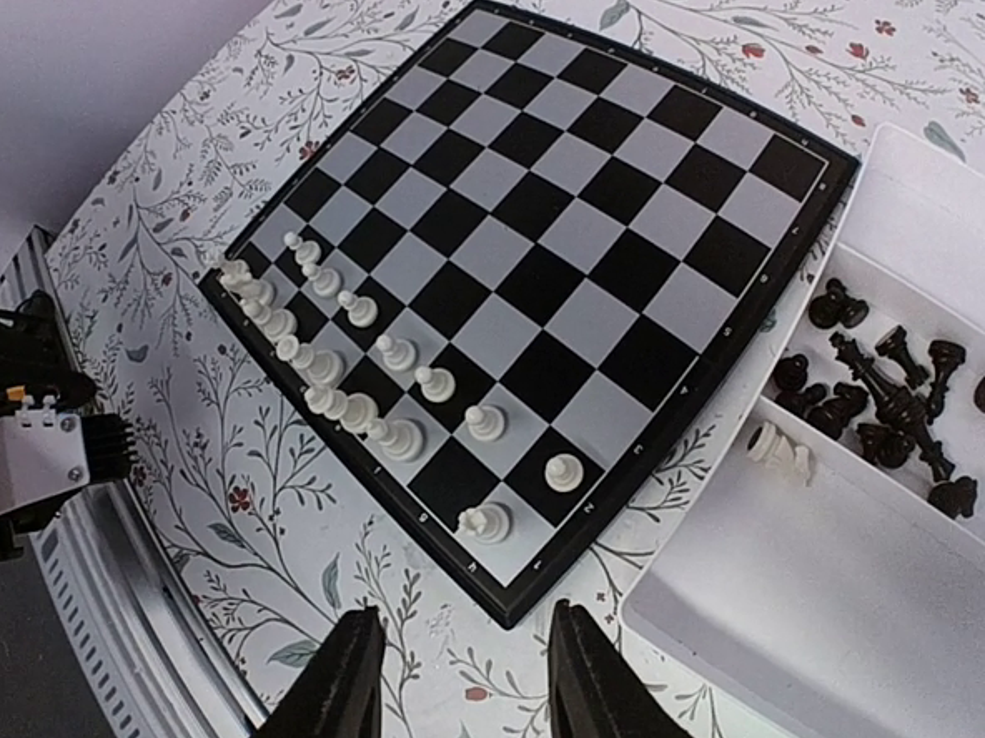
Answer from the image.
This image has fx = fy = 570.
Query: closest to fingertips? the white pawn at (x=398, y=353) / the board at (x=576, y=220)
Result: the white pawn
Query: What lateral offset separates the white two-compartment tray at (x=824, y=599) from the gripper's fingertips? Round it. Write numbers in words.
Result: right six inches
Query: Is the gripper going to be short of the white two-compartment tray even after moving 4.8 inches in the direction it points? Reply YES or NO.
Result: NO
